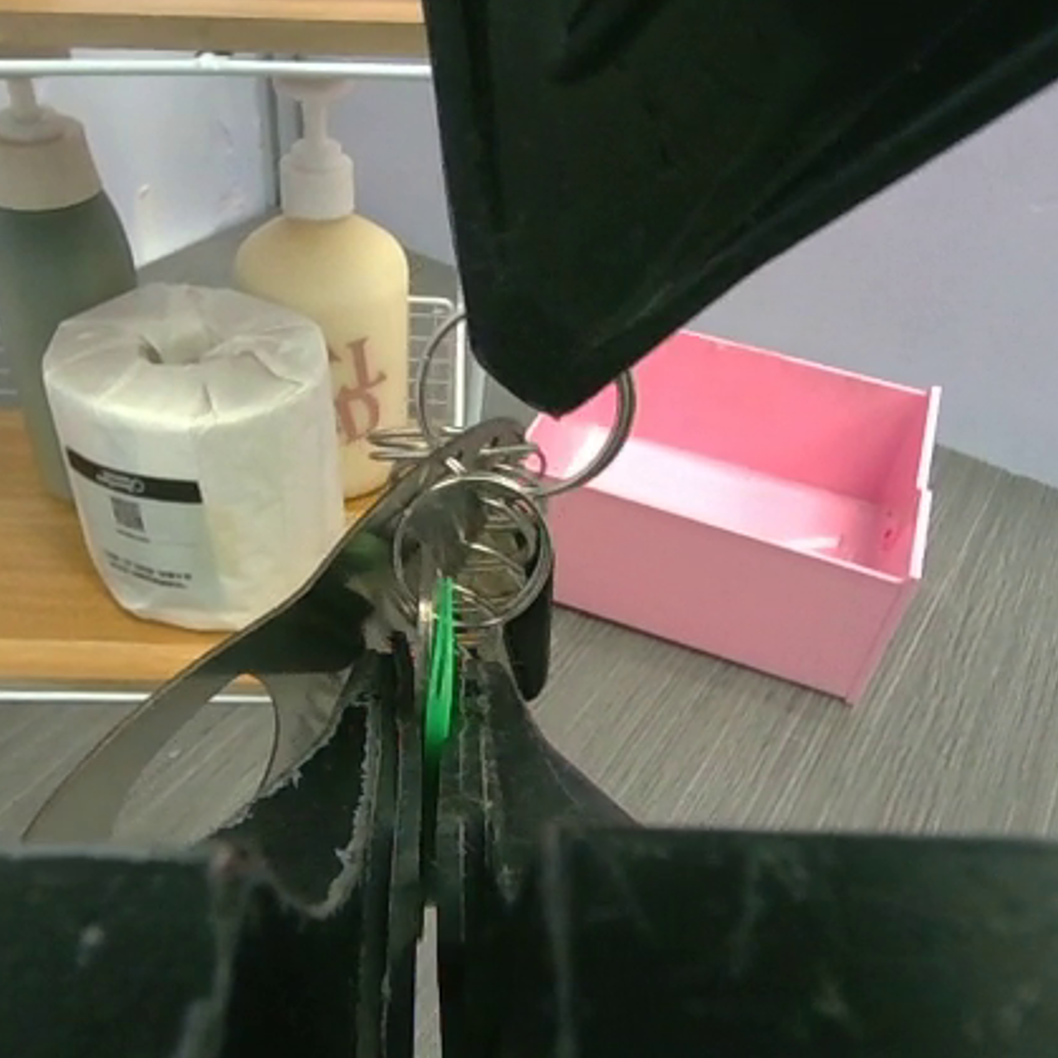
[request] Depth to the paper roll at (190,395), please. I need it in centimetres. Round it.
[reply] Approx. 35 cm.
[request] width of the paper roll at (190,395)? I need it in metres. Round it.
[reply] Approx. 0.10 m.
